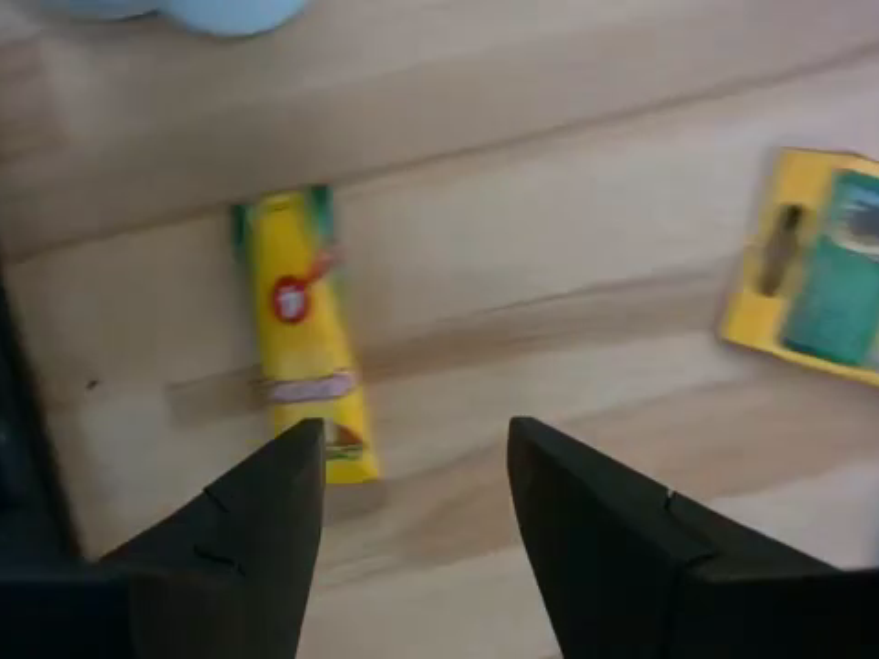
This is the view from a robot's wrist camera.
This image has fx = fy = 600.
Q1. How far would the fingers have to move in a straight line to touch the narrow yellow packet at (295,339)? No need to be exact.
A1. 9 centimeters

